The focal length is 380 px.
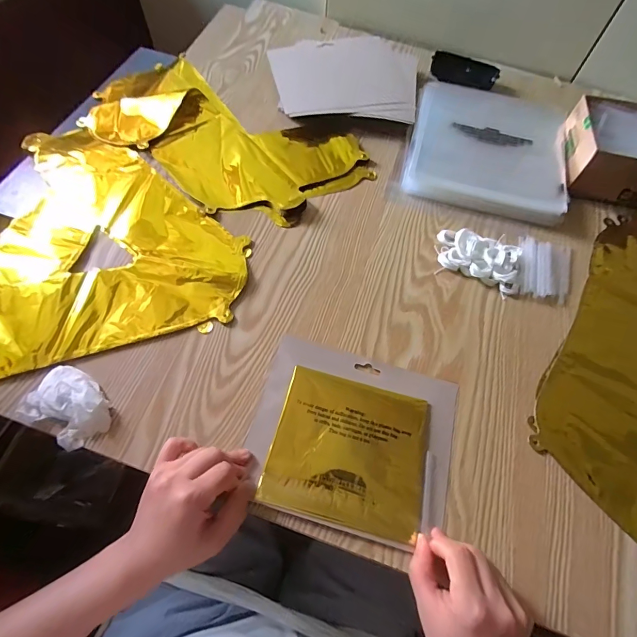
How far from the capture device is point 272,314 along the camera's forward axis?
0.43 metres

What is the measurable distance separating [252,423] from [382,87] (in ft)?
1.77

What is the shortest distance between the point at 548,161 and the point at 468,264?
0.23 m

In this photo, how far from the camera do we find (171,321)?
0.41 m

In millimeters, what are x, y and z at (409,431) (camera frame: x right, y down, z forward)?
(90, 111, 372)

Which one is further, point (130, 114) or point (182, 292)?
point (130, 114)

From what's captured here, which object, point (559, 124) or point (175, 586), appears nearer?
point (175, 586)

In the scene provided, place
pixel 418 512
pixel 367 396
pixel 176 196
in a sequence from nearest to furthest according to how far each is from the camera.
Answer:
1. pixel 418 512
2. pixel 367 396
3. pixel 176 196

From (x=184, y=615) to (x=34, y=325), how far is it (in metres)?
0.36

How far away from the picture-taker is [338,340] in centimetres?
42.0

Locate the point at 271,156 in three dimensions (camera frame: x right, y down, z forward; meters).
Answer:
(-0.067, -0.232, 0.543)

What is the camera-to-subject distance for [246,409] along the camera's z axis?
38.0 cm

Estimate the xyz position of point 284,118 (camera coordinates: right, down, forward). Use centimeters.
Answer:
(-5.3, -31.2, 59.2)

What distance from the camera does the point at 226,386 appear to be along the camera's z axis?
38.9 centimetres

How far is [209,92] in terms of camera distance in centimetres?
59.7

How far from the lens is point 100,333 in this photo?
40.6 centimetres

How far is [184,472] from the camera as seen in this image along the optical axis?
0.30m

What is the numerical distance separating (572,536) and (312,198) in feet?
1.52

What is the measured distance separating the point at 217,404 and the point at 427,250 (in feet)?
1.03

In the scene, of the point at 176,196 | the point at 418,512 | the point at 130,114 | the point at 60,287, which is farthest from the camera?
the point at 130,114

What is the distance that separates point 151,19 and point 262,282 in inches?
36.09

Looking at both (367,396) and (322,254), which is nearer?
(367,396)

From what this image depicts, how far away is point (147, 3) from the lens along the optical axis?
911 mm
